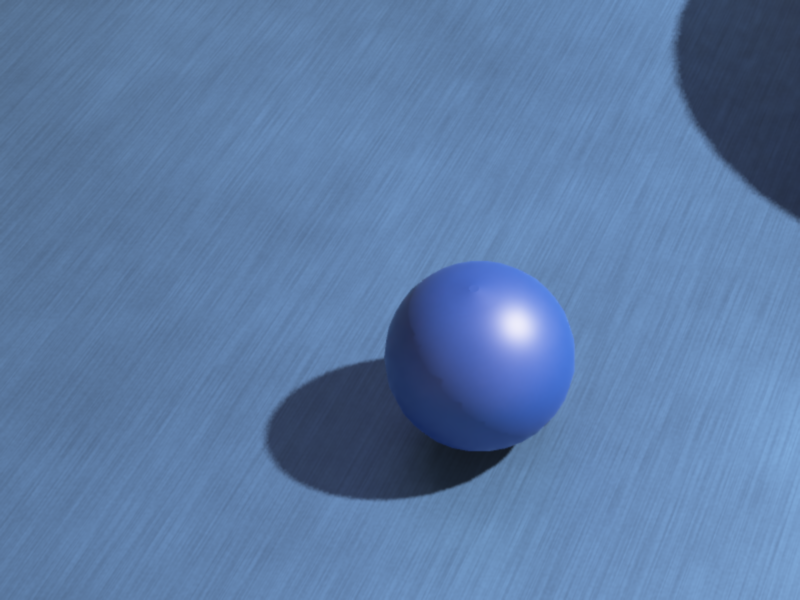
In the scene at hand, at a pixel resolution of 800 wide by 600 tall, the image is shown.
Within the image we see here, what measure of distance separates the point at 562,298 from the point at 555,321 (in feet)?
0.162

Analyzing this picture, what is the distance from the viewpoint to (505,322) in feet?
1.028

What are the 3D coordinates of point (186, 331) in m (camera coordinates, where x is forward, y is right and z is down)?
(0.373, -0.050, 0.007)

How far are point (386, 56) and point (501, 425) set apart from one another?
0.157 m

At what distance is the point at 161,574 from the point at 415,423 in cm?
6.0

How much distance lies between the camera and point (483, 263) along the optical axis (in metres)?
0.326

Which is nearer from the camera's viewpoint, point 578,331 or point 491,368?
point 491,368

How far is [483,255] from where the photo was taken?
1.252 feet

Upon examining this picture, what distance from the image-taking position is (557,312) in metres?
0.323

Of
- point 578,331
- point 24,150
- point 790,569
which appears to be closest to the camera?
point 790,569

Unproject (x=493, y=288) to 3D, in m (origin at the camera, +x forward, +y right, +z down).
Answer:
(0.317, 0.019, -0.002)

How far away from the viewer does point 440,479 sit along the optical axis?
1.098 feet

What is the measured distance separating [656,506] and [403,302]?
0.067 m

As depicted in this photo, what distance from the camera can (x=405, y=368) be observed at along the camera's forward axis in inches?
12.57

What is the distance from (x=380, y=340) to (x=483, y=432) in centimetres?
5.4

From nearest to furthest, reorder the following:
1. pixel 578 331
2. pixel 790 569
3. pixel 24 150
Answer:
1. pixel 790 569
2. pixel 578 331
3. pixel 24 150

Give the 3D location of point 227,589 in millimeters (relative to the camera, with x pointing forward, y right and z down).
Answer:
(320, -35, 59)

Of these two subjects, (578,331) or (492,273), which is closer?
(492,273)

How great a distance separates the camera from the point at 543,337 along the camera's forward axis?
0.316 metres

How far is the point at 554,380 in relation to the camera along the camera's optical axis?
0.319 metres

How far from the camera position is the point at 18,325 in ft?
1.245

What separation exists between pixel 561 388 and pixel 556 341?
0.40 inches
